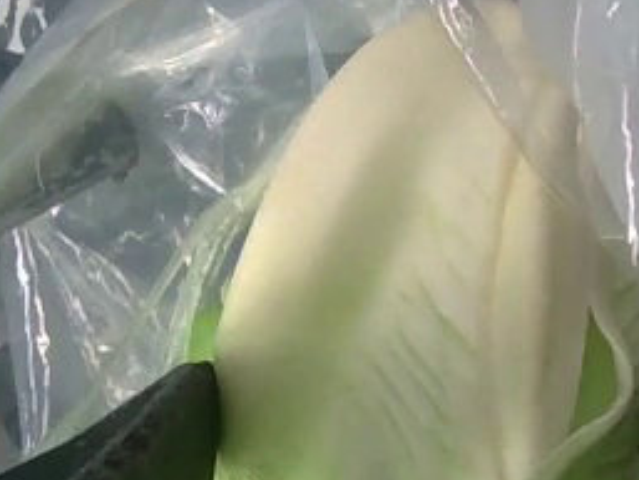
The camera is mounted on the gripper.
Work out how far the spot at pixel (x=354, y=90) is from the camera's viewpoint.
About 15.5 centimetres
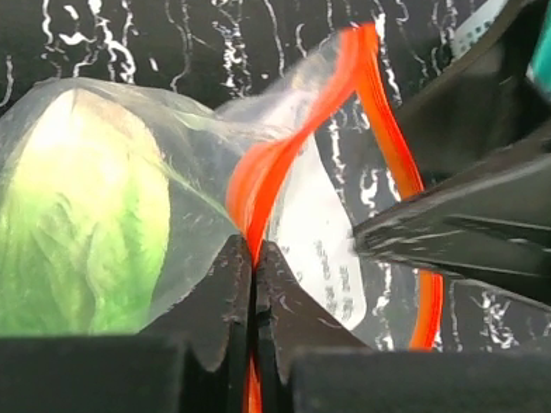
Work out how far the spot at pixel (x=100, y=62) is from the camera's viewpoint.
About 39.1 centimetres
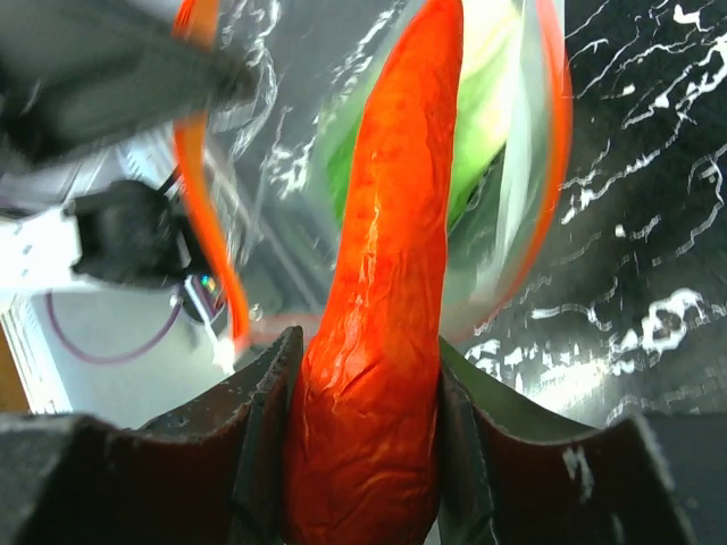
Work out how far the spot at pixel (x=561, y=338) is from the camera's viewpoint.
About 30.7 centimetres
